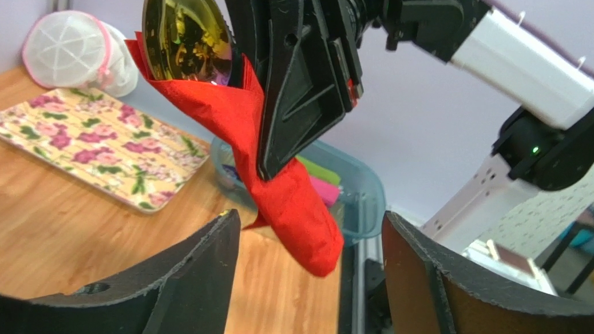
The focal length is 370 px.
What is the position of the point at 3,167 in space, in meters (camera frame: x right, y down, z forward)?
(-0.427, 0.001, 0.554)

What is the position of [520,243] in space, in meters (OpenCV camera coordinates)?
(1.608, 0.550, 2.578)

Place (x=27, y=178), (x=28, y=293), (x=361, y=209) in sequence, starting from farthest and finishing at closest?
(x=361, y=209)
(x=27, y=178)
(x=28, y=293)

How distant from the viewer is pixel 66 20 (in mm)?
711

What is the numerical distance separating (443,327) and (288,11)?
0.637ft

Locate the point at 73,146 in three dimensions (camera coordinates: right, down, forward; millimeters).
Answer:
(-372, -34, 632)

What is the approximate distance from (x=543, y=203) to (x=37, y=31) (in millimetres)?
2780

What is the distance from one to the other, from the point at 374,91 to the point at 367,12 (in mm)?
499

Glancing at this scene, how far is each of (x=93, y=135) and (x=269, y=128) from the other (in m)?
0.569

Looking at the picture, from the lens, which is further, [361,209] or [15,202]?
[361,209]

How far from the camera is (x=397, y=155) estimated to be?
2.803 feet

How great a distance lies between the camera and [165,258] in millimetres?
95

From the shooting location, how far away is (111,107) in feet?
2.448

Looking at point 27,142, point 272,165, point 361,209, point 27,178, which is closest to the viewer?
point 272,165

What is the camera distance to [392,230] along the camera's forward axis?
0.127m

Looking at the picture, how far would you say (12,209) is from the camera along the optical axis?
20.10 inches

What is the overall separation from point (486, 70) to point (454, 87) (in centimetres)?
43.7

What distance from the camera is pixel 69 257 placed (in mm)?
494

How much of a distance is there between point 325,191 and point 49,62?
0.577 metres

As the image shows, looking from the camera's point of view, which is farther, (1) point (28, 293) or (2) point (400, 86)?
(2) point (400, 86)

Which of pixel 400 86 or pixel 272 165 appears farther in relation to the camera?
pixel 400 86

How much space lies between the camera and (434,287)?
84 millimetres

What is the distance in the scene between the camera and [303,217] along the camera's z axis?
0.240 m
